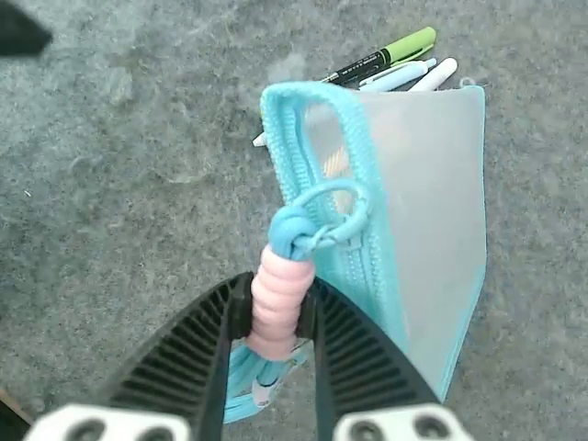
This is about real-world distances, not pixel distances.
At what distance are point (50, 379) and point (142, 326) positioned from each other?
6.1cm

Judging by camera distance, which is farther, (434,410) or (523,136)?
(523,136)

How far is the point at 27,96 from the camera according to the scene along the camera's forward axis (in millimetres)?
258

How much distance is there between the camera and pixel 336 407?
8.3 centimetres

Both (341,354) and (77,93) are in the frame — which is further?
(77,93)

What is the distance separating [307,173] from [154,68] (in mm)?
198

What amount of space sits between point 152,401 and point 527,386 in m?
0.303

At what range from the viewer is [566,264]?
311 millimetres

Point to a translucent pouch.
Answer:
[432,211]

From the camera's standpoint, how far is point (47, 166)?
0.258 metres

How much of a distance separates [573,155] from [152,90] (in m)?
0.311

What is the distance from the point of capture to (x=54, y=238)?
0.840 feet

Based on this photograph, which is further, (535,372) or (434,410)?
(535,372)

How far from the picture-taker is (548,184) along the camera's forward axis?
0.313 meters

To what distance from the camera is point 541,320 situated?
305 mm

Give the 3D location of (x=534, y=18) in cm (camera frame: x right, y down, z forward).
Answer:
(18.0, -15.7, 32.1)

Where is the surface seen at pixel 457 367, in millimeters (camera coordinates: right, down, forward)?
(109, 103, 292)

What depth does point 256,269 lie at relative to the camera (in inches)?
10.78
